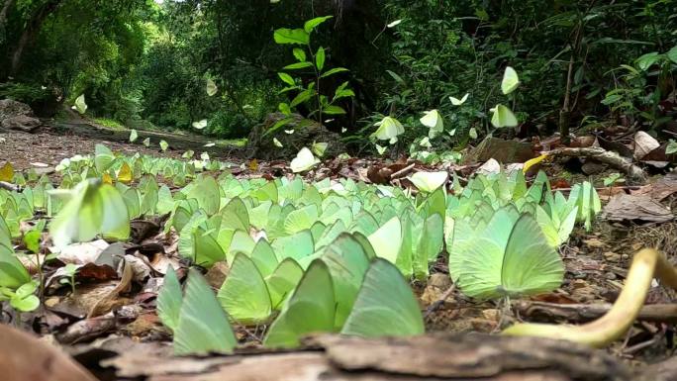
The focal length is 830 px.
> Distance from pixel [207, 315] to the green butterfly at [510, 260], in centimetres?
16.2 cm
> I'd like to know the distance between the brown fallen leaf at [636, 209] and pixel [639, 277]. (Unit: centimetres)
33.2 cm
> How much larger is the depth of the brown fallen leaf at [636, 209] than that of the green butterfly at [510, 260], in centimetres?
22.9 cm
> Please report the distance between the lens and pixel [624, 222]. (Unit: centimetres)
65.0 cm
> Depth to pixel [207, 315], please. (Unit: centimetres)
36.2 cm
> Quick one: depth of pixel [379, 288], in centimetres?
35.1 cm
> What's the distance to pixel [639, 277] from the camera position, in centimetres?
34.5 cm
